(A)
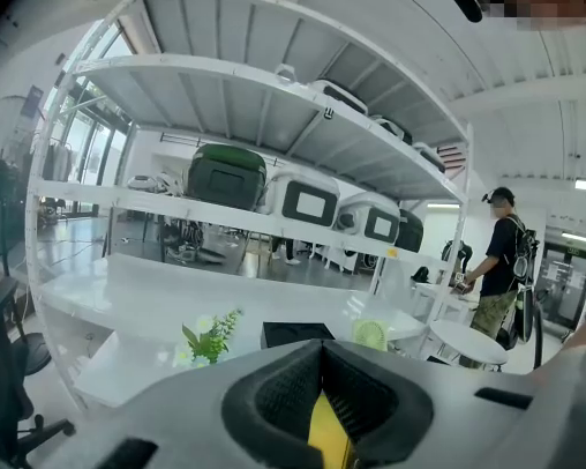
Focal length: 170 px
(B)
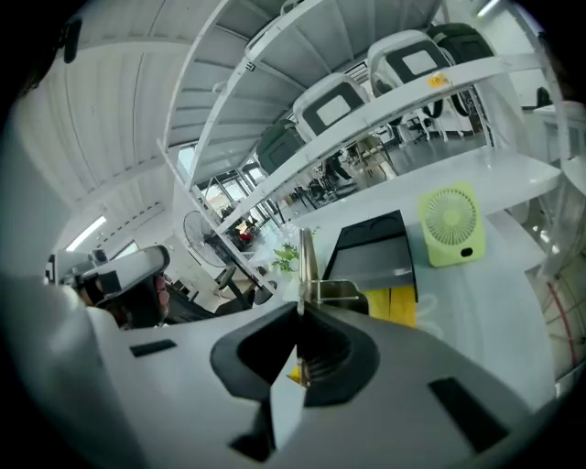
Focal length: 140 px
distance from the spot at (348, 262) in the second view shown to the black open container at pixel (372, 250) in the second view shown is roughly 0.07 m
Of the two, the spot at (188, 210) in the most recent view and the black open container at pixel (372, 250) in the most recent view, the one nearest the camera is the black open container at pixel (372, 250) in the most recent view.
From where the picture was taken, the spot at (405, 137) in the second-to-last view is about 0.74 m away.
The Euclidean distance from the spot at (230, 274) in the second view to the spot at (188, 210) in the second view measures 3.84 m.
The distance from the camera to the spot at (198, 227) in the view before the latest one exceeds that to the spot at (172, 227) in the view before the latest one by 0.40 m.
